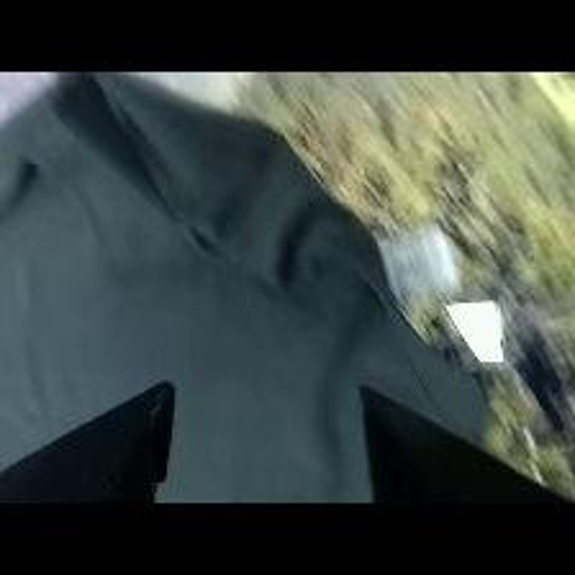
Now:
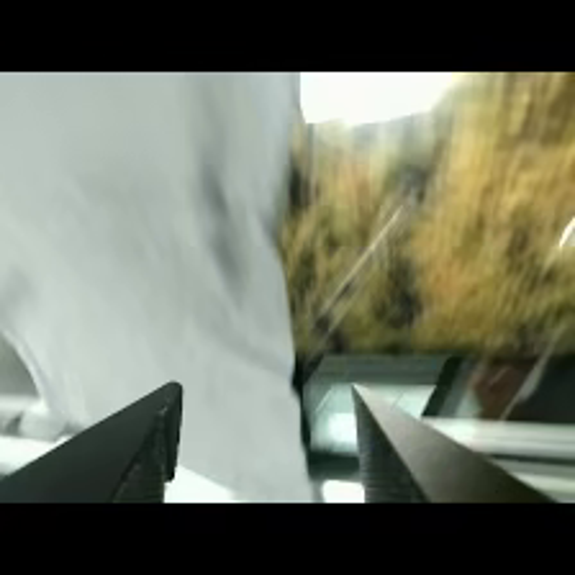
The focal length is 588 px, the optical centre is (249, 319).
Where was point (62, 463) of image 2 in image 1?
on the gripper
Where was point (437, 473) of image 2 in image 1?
on the gripper
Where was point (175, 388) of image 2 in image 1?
on the gripper
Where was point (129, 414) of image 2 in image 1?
on the gripper
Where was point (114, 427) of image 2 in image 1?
on the gripper
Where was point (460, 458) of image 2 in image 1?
on the gripper
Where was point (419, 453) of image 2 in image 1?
on the gripper
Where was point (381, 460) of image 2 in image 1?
on the gripper
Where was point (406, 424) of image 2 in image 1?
on the gripper
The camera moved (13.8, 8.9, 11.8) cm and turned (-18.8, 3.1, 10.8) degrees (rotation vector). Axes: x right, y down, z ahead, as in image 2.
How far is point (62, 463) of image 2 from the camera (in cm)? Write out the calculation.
In image 1: it moves with the camera, so can't triangulate
Depth by eye ≈ 11.0 cm
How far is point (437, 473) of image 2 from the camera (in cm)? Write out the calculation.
In image 1: it moves with the camera, so can't triangulate
Depth by eye ≈ 11.1 cm
